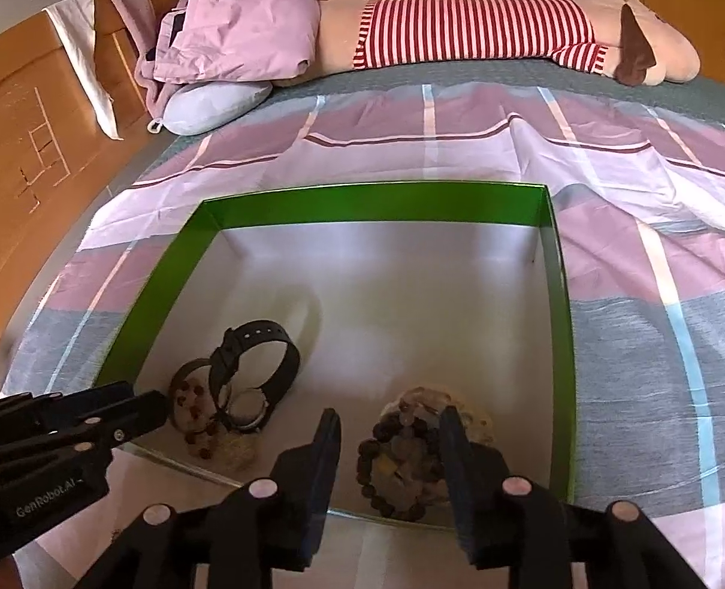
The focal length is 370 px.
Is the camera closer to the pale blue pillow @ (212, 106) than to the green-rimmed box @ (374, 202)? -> no
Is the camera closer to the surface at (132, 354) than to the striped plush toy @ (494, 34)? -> yes
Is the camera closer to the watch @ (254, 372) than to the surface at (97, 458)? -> no
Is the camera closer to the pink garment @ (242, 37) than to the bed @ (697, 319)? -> no
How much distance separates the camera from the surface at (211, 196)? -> 45.8 cm
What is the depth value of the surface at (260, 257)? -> 33.0 cm
